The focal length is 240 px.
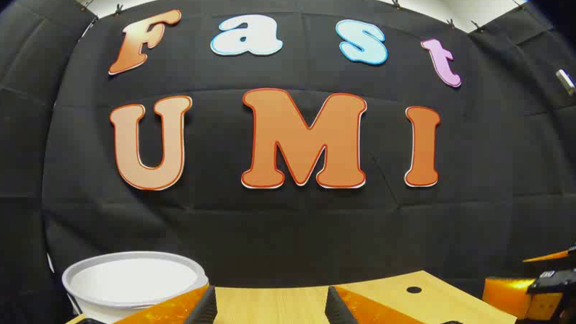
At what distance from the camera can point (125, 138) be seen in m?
0.629

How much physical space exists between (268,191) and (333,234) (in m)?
0.258

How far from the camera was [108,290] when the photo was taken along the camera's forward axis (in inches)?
9.91

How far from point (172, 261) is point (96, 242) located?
50.3 cm

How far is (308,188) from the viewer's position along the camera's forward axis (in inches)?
26.79

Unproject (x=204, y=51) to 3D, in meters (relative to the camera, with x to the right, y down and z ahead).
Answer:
(-0.287, -0.463, 0.710)

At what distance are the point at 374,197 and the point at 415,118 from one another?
14.70 inches

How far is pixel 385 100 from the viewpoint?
0.755 m

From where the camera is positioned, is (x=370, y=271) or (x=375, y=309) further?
(x=370, y=271)

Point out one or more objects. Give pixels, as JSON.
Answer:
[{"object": "wooden bench", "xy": [270, 317]}]

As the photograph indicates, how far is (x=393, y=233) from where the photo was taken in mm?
707

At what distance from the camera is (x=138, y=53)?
69.4 cm

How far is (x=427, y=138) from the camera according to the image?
755 mm

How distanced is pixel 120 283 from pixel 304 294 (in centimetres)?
56.7

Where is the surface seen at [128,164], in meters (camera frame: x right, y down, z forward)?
(-0.511, -0.005, 0.619)

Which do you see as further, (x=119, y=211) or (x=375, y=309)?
(x=119, y=211)

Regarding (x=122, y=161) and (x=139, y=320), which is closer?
(x=139, y=320)

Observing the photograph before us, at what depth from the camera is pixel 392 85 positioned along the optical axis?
2.533ft
